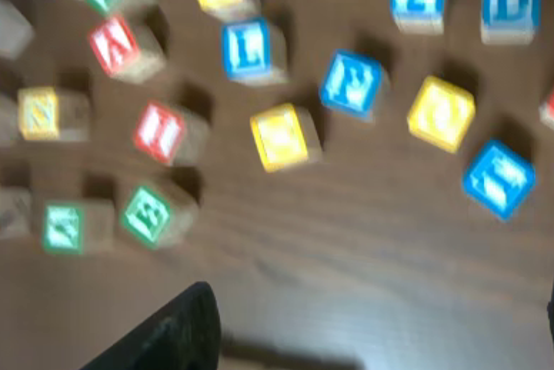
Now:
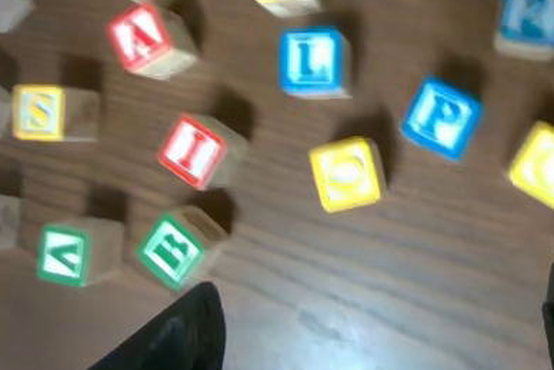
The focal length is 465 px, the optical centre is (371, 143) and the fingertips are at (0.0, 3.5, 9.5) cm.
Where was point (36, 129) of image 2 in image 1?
[38, 129]
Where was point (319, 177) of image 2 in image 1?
[259, 142]
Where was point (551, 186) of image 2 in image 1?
[442, 131]
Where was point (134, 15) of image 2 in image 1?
[109, 27]
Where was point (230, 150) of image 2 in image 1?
[192, 131]
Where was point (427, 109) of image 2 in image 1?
[338, 77]
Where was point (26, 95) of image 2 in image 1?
[28, 100]
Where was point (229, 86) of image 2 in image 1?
[190, 82]
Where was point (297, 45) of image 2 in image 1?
[235, 36]
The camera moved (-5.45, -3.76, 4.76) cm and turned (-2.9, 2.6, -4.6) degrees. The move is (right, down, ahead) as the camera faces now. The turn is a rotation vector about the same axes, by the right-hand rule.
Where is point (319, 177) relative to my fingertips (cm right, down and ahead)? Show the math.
Match in image 1: (259, 142)
Lens distortion: small
Without the rotation = (259, 142) rotated by (2.9, -2.6, 4.6) degrees = (238, 108)
Shift in x = 238 - 319 = -81 px
Pixels from centre = 238 - 371 = -133 px
Depth = (focal length * move right - pixels from centre * move ahead) / shift = (465 * (-5.45) - (-133) * 4.76) / (-81) = (-2534.25 - (-633.08)) / (-81) = -1901.17 / (-81) = 23.5 cm
Right of the camera = (x - centre x) * depth / focal length = (319 - 371) * 23.5 / 465 = -2.6 cm
Down from the camera = (y - centre y) * depth / focal length = (177 - 143) * 23.5 / 465 = 1.7 cm
Offset = (right, down, depth) - fingertips = (-2.6, 1.7, 23.5) - (0.0, 3.5, 9.5) = (-2.6, -1.8, 14.0) cm
Between the fingers? no
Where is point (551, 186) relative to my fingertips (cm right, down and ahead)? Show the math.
Match in image 1: (442, 131)
Lens distortion: small
Without the rotation = (442, 131) rotated by (2.9, -2.6, 4.6) degrees = (422, 112)
Shift in x = 422 - 551 = -129 px
Pixels from centre = 422 - 371 = 51 px
Depth = (focal length * move right - pixels from centre * move ahead) / shift = (465 * (-5.45) - 51 * 4.76) / (-129) = (-2534.25 - 242.76) / (-129) = -2777.01 / (-129) = 21.5 cm
Right of the camera = (x - centre x) * depth / focal length = (551 - 371) * 21.5 / 465 = 8.3 cm
Down from the camera = (y - centre y) * depth / focal length = (186 - 143) * 21.5 / 465 = 2.0 cm
Offset = (right, down, depth) - fingertips = (8.3, 2.0, 21.5) - (0.0, 3.5, 9.5) = (8.3, -1.5, 12.0) cm
Between the fingers? no
